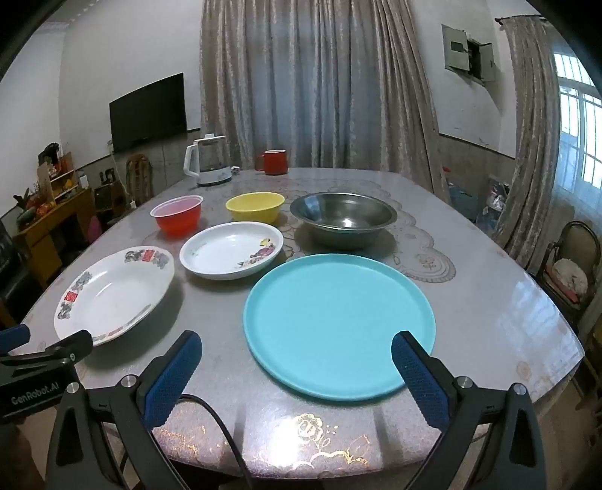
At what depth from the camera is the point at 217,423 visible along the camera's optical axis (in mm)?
143

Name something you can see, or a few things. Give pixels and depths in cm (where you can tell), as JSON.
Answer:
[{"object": "steel bowl", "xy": [342, 218], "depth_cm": 42.8}, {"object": "red bowl", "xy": [177, 218], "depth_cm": 38.1}, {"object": "flat teal plate", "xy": [338, 324], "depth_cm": 22.9}, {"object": "chair", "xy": [578, 241]}, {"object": "red mug", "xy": [272, 162], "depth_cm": 77.3}, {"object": "white kettle", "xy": [209, 162], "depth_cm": 70.8}]

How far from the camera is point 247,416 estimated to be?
0.494ft

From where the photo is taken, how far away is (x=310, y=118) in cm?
165.2

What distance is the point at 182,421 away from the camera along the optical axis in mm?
140

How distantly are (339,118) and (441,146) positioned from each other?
1.110 metres

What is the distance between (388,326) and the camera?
8.75 inches

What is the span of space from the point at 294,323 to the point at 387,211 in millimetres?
257

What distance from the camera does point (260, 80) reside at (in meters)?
1.453

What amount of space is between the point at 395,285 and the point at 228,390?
22.4 cm

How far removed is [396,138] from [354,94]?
0.501 m

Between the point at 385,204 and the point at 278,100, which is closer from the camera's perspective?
the point at 385,204

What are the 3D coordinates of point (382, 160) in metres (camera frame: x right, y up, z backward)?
(0.732, 0.867, -1.728)

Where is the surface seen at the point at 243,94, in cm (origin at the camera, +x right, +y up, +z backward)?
(-43.2, 139.2, -151.5)

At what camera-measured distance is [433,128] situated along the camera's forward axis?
137.6cm

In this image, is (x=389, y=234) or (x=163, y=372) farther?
(x=389, y=234)

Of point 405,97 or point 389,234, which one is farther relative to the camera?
point 405,97

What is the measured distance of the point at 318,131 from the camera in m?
1.713
